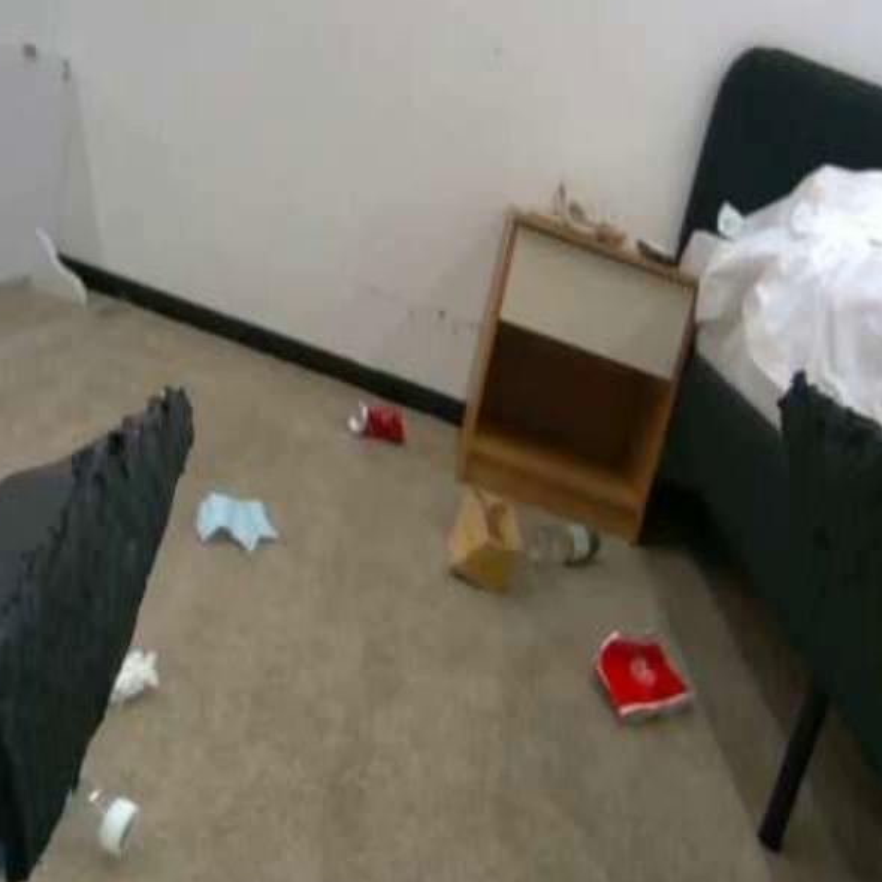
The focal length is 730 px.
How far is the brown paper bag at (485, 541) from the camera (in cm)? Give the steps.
Actual size ≈ 15.5 cm
Edge pixels: (473, 583), (499, 497)
Apparent size = sqrt((499 - 473)^2 + (583 - 497)^2) = 90 px
Distance = focal length * actual size / apparent size = 730 * 15.5 / 90 = 125.7 cm
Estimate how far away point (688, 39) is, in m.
1.62
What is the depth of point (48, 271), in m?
1.69
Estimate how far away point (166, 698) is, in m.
0.78
